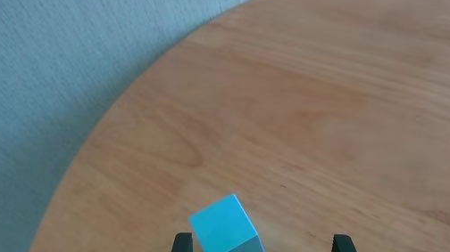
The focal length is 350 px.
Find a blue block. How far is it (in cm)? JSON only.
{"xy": [228, 236], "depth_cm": 18.7}
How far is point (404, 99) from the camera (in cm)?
25.6
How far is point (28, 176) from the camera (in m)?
0.383
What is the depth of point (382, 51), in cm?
28.7
